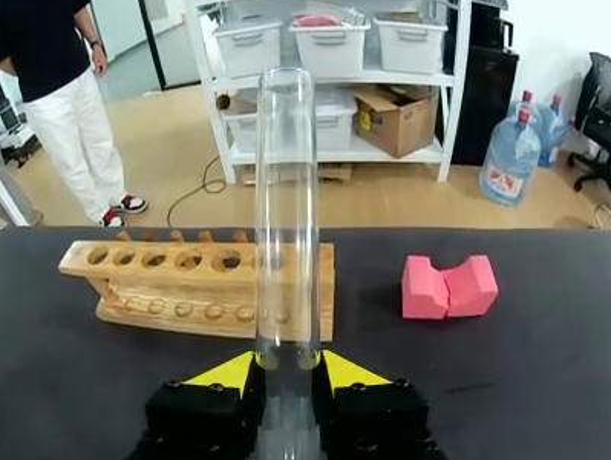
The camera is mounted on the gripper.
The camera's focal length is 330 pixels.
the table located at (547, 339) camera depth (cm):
23
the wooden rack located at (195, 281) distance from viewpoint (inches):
8
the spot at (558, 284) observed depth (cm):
28
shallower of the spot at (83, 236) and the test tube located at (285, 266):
test tube located at (285, 266)
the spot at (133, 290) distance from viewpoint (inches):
12
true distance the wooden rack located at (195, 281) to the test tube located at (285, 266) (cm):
14
